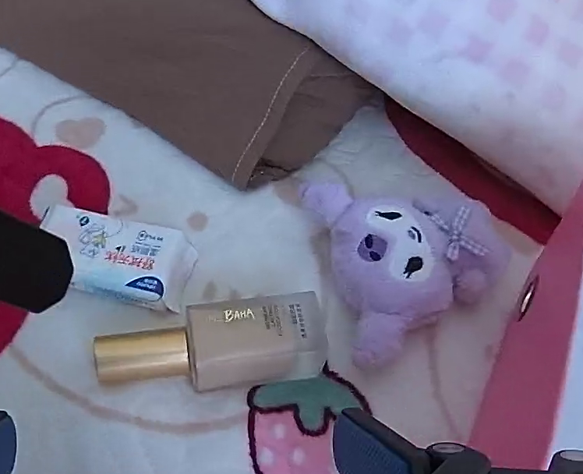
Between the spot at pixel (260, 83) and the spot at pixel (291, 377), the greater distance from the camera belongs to the spot at pixel (260, 83).
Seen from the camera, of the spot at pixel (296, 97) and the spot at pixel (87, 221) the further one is the spot at pixel (296, 97).
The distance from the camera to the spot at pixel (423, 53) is thirty-one centimetres.
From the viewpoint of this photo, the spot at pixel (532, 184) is thirty-four centimetres away.
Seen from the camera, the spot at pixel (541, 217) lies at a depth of thirty-six centimetres.
